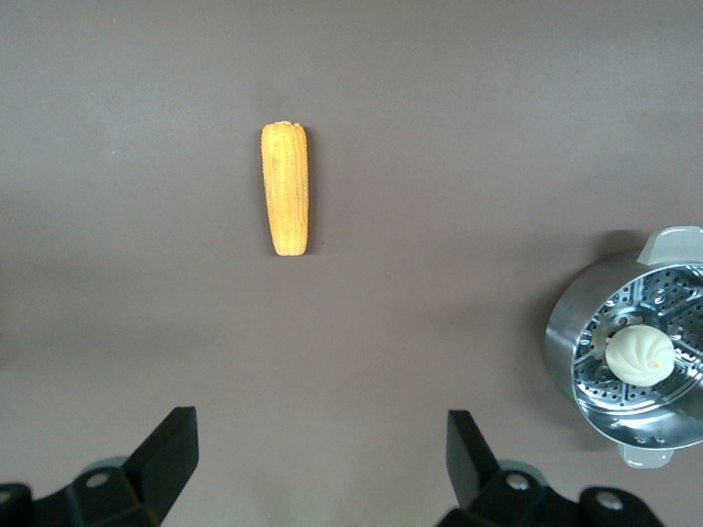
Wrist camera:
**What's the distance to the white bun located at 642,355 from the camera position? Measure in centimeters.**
I'd estimate 53.1cm.

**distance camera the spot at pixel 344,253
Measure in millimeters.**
Estimated at 543mm.

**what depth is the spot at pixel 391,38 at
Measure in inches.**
Approximately 19.1in.

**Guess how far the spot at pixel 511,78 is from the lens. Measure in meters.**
I'd say 0.494m.

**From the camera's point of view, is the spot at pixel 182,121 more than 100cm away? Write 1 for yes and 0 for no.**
0

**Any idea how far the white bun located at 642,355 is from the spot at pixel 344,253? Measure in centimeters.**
roughly 39.7cm

